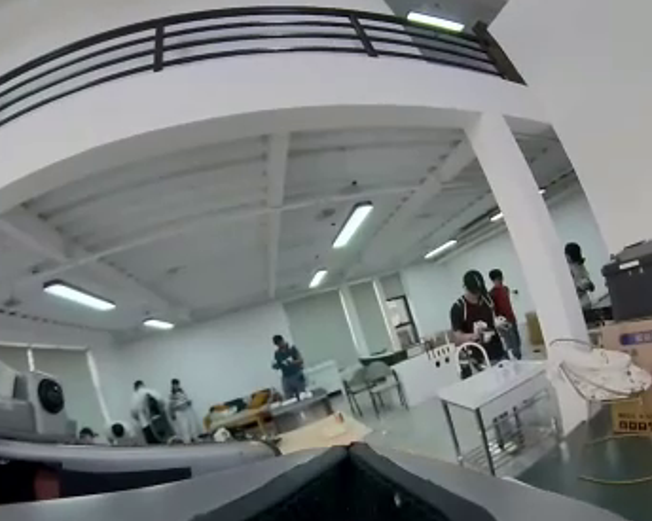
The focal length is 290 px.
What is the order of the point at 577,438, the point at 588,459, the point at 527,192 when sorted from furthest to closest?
the point at 527,192 → the point at 577,438 → the point at 588,459

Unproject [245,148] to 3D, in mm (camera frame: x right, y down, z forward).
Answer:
(-573, -805, 2003)

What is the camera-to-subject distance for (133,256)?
2.837m

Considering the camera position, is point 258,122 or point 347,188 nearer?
point 258,122

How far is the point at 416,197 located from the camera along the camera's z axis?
143.63 inches

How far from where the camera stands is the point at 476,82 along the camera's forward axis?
6.460 feet

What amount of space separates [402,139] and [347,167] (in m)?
0.565

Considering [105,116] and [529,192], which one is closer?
[105,116]

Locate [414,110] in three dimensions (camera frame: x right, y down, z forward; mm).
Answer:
(551, -982, 1740)

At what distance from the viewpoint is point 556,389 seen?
4.973 feet

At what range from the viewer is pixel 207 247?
10.769 feet

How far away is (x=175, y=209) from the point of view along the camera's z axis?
2362 millimetres

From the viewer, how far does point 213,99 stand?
1.405 meters

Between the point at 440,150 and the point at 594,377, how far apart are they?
2506mm

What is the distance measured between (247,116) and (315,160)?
106.0 centimetres

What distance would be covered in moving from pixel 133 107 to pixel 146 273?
252.0cm

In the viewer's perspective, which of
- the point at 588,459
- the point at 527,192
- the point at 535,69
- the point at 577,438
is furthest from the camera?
the point at 535,69

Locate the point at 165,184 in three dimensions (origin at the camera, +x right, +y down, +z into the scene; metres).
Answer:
(-1.197, -0.594, 2.028)

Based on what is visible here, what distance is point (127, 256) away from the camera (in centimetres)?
279.7

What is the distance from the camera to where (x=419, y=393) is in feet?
13.333

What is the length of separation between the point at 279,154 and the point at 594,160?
8.041 ft

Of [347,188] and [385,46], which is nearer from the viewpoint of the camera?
[385,46]

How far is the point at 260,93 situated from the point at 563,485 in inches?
101.00
